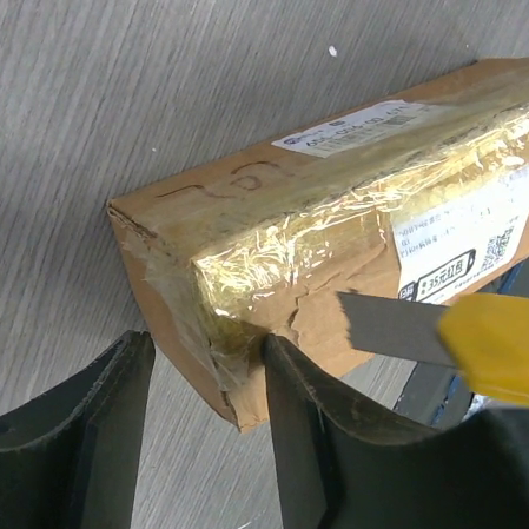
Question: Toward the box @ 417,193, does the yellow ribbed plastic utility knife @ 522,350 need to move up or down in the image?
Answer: Up

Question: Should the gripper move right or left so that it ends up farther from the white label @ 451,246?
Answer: Left

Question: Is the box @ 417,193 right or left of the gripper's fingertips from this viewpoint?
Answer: Right

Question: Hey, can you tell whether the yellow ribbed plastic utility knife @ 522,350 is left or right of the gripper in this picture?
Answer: Right

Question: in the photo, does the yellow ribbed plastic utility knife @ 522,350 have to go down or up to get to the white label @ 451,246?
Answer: Up

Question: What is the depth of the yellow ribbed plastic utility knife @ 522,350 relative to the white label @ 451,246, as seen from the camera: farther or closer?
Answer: Closer

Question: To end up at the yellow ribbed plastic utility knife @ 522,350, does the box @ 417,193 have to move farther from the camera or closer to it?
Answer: Closer

